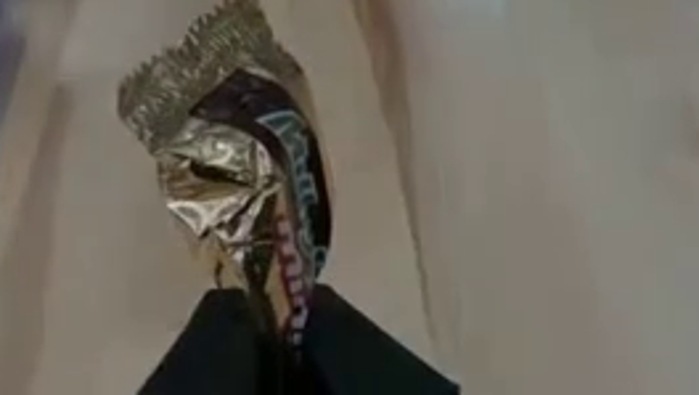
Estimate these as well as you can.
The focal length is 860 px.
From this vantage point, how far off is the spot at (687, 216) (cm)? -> 22.9 cm
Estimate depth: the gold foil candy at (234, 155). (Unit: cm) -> 8.7 cm
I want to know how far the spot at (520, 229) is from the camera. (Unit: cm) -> 23.7 cm
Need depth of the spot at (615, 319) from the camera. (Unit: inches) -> 8.3 in
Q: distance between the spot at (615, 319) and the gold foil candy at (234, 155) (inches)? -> 5.8 in
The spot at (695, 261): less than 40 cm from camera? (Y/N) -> Y
